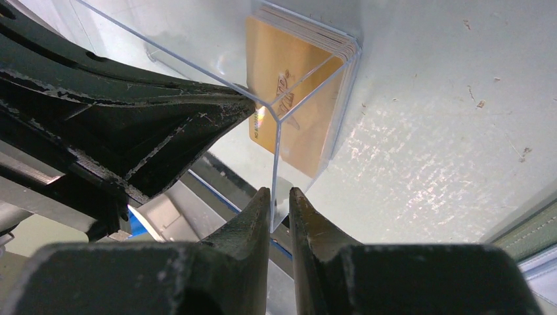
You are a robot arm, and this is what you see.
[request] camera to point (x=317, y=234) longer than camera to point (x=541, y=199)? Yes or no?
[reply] no
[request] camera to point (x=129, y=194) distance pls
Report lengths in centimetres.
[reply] Point (x=129, y=194) appears at a camera distance of 14.6cm.
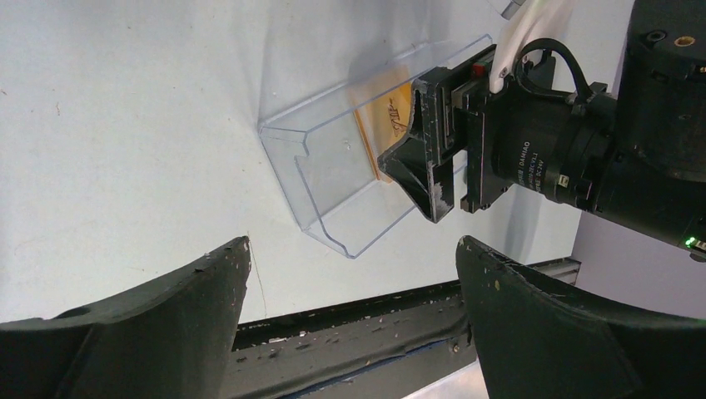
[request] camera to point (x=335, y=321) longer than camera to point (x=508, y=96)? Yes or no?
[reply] yes
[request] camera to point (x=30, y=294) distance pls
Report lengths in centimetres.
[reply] Point (x=30, y=294) appears at a camera distance of 18.6cm.
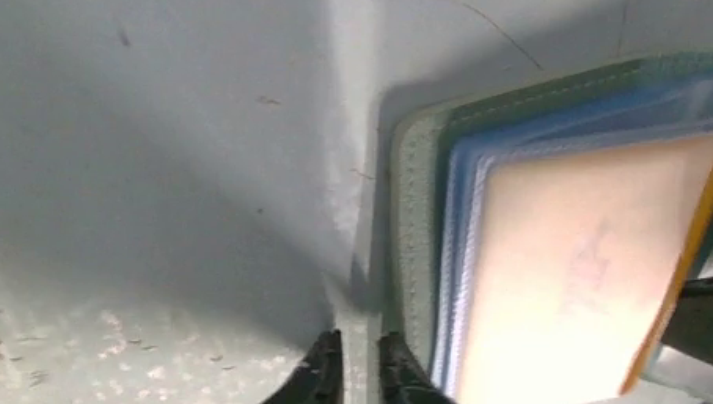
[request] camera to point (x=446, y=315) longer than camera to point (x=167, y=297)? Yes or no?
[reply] yes
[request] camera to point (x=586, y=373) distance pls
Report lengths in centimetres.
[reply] Point (x=586, y=373) appears at a camera distance of 16.9cm.
